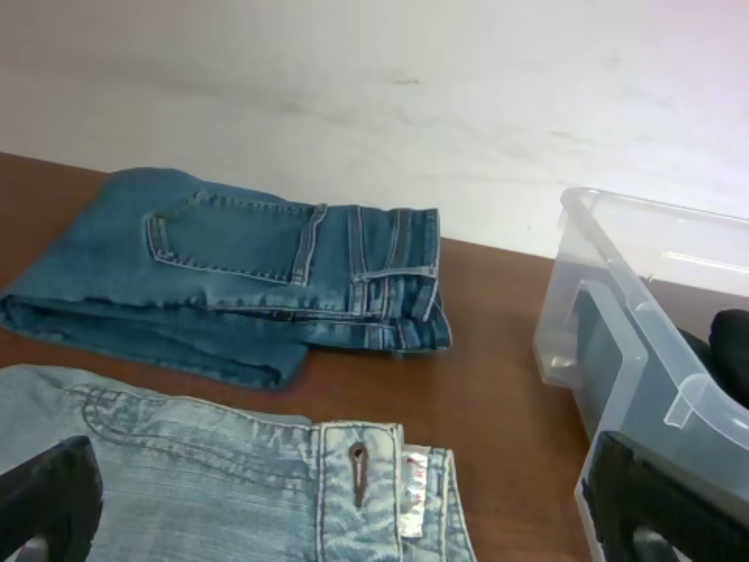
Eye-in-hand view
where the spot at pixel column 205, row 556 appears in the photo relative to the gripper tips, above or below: Below
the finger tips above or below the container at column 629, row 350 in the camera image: Below
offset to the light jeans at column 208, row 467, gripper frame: 2.7 inches left, 4.7 inches down and 4.5 inches forward
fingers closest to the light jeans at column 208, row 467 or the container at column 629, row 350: The light jeans
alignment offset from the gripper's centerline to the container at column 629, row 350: 5.7 inches right and 2.9 inches down
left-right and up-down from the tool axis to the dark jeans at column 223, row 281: 3.8 inches left and 3.8 inches down
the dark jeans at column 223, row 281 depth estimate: 15.2 inches
